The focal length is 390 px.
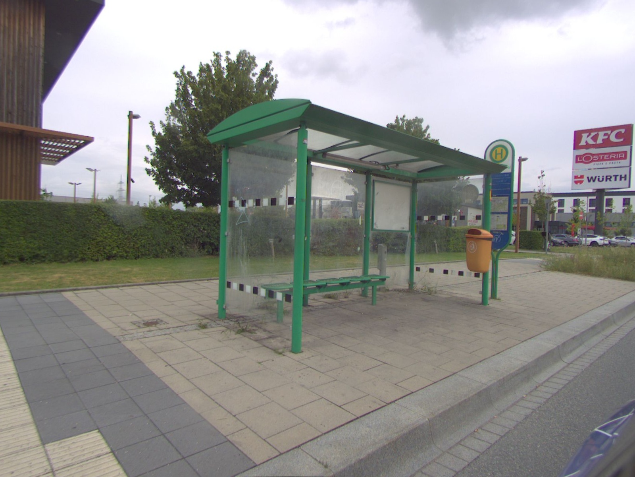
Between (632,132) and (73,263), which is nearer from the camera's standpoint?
(73,263)

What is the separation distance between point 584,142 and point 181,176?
82503 millimetres

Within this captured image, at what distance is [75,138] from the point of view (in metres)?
13.8

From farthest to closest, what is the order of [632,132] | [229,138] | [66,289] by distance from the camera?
[632,132] > [66,289] > [229,138]

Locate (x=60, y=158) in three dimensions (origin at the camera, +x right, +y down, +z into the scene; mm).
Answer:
(-12347, -3726, 18115)

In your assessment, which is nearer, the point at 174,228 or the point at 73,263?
the point at 73,263

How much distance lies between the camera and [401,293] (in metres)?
7.56

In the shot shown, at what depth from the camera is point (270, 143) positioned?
5280 millimetres

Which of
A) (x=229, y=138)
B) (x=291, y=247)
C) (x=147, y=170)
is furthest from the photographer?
(x=291, y=247)

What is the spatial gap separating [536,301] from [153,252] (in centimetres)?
926

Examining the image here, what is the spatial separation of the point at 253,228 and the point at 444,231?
12.4m

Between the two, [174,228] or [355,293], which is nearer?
[355,293]

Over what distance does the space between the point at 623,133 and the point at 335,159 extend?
83.9 meters

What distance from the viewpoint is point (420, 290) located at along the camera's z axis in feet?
26.2

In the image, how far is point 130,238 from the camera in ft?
33.6

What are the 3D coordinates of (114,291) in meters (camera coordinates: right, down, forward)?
(-3.33, 0.84, 6.26)

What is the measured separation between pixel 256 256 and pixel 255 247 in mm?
554

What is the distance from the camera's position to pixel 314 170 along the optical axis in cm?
621

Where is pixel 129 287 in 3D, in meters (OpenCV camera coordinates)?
(-3.26, 0.81, 6.62)

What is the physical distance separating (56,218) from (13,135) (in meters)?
6.66

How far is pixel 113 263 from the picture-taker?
9.17 metres

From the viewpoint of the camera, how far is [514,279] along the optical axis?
10.5m

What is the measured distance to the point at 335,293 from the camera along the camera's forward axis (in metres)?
6.87
